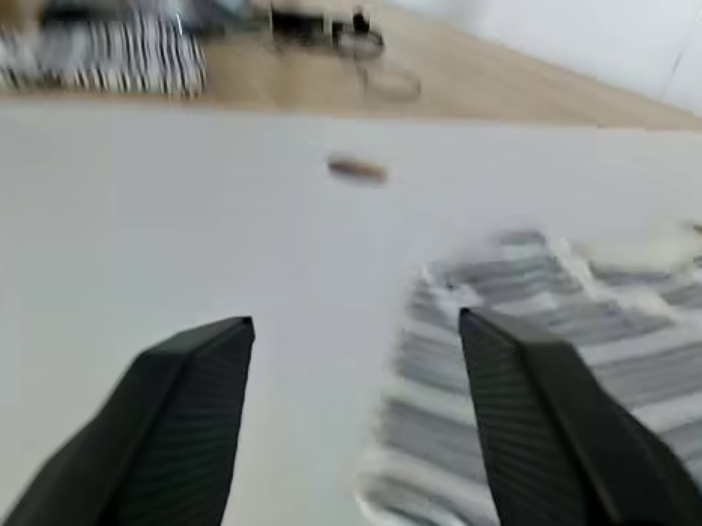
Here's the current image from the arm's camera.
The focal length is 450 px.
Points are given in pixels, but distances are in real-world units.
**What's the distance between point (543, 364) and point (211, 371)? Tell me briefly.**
Looks like 53 millimeters.

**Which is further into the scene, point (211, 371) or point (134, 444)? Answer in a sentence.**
It would be point (211, 371).

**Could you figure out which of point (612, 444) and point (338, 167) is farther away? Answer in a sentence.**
Point (338, 167) is the more distant one.

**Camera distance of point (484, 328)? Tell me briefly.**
Maybe 86 millimeters.

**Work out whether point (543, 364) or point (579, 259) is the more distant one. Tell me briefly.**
Probably point (579, 259).

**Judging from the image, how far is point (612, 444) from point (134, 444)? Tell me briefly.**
Somewhere around 61 millimeters.

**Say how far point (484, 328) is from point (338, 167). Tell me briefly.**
328 millimeters

